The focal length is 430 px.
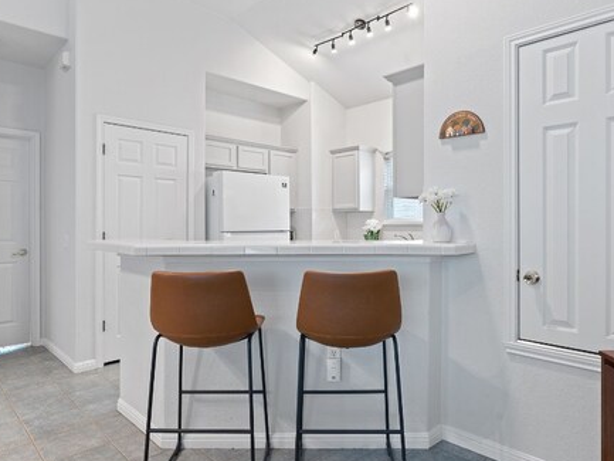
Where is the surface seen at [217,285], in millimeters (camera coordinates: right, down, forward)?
(-373, 234, 1830)

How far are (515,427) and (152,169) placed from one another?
347 cm

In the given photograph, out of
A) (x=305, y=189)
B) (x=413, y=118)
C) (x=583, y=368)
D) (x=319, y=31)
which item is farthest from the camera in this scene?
(x=305, y=189)

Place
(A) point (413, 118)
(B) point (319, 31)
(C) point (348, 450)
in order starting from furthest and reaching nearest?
(B) point (319, 31), (A) point (413, 118), (C) point (348, 450)

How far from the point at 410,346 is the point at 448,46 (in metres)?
1.62

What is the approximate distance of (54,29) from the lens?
3.68 m

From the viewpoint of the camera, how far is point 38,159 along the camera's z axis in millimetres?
4288

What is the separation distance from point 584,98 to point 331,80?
150 inches

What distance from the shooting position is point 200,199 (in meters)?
4.38

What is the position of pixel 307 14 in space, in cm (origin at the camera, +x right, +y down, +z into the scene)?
(0, -220, 447)

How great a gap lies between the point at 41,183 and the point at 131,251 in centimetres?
279

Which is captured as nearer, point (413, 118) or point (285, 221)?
point (413, 118)

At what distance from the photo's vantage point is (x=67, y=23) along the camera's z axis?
373 centimetres

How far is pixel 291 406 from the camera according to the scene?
227cm

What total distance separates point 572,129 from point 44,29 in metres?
3.92

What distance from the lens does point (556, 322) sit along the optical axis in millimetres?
1968

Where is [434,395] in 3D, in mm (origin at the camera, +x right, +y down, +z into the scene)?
(687, 885, 2298)

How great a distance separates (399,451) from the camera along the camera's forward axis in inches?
87.5

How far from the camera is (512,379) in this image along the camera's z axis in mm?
2102

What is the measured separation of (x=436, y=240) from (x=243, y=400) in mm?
1324

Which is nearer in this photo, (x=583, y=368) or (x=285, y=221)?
(x=583, y=368)

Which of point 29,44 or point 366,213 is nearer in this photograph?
point 29,44

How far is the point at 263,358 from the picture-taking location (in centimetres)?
218
